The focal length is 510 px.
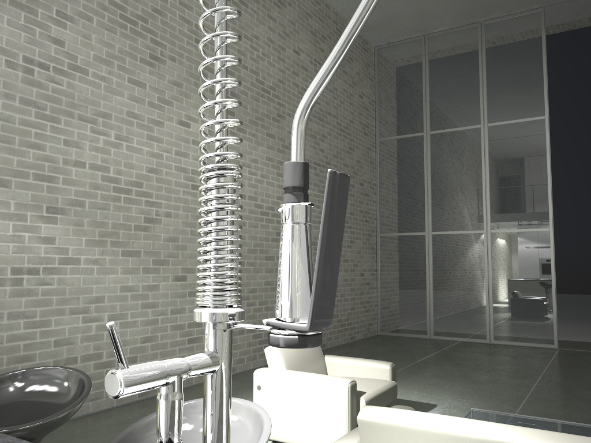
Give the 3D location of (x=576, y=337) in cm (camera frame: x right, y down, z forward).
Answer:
(555, 228, 1009)

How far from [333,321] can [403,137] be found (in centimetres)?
407

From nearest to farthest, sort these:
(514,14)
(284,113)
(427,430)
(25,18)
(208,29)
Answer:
(427,430), (25,18), (208,29), (284,113), (514,14)

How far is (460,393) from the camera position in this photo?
17.9 feet

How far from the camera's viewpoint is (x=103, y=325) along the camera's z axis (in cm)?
479

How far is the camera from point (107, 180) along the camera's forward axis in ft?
16.0

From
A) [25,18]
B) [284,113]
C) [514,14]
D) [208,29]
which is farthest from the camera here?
[514,14]

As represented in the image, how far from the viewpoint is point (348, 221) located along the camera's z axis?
30.7 ft

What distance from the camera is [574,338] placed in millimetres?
9845

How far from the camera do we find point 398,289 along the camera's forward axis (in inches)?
399

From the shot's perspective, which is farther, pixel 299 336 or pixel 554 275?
pixel 554 275

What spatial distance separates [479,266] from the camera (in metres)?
9.36

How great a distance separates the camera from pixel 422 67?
33.6 ft

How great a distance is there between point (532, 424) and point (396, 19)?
316 inches

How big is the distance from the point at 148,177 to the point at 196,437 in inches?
164

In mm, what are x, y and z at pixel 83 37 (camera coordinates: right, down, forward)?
(-1959, -1708, 4740)

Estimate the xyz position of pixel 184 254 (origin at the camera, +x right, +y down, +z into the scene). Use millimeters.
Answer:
(-1245, 372, 5734)

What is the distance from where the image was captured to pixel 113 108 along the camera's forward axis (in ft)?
16.4

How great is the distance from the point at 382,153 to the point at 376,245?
191 cm

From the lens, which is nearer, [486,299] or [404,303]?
[486,299]

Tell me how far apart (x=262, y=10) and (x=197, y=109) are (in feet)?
7.27

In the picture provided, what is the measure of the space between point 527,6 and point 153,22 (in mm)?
6924

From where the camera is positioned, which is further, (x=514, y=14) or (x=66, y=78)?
(x=514, y=14)
